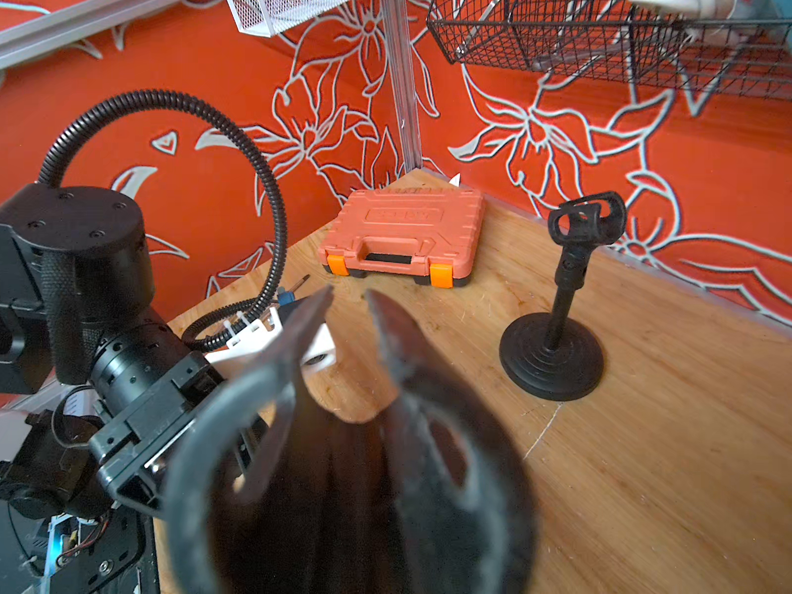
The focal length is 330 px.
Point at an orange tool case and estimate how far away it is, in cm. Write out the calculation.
Position in the image: (400, 231)
Endpoints: (331, 223), (477, 241)
Size in pixels = sqrt((477 - 331)**2 + (241 - 223)**2) = 147 px
Physical size ~ 26.8 cm
Distance from the camera = focal length * physical size / size in pixels = 330 * 26.8 / 147 = 60.2 cm
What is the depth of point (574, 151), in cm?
51.1
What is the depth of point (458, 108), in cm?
65.9
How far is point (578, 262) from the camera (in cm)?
30.5
